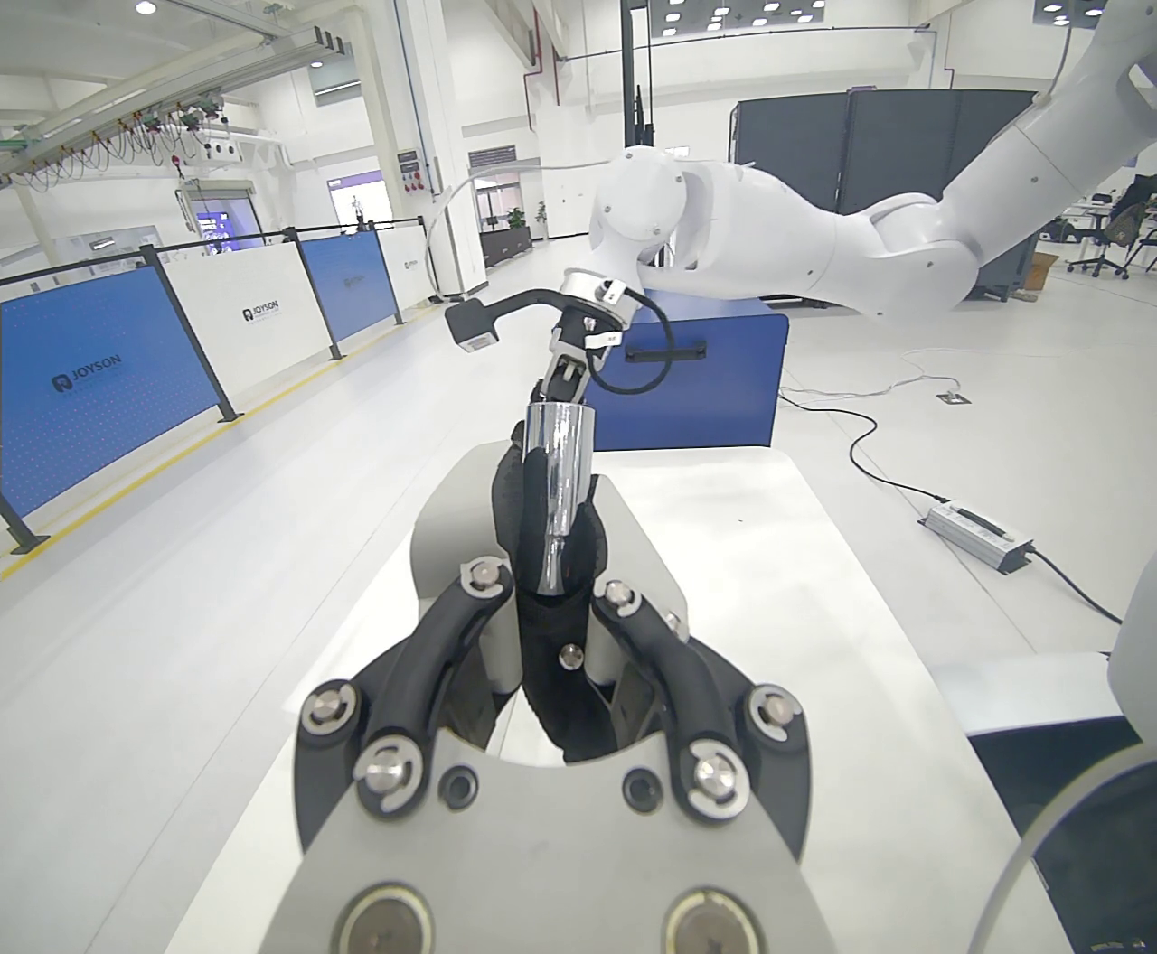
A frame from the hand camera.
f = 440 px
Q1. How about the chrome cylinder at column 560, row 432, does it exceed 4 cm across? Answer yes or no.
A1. No.

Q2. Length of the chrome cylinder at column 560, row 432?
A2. 0.054 m.

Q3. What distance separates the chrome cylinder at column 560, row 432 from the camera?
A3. 0.123 m.

